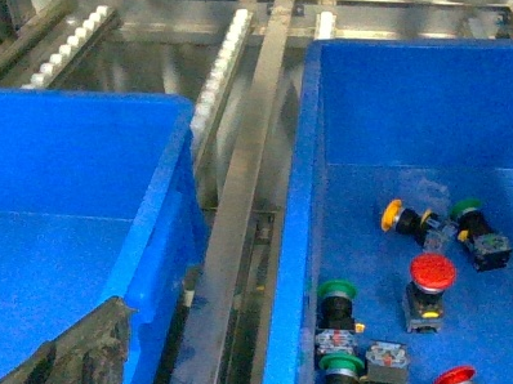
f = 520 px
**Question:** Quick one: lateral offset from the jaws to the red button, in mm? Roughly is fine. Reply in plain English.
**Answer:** 125 mm to the right to line up with the red button.

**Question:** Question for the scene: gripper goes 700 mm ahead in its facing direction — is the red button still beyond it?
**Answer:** No

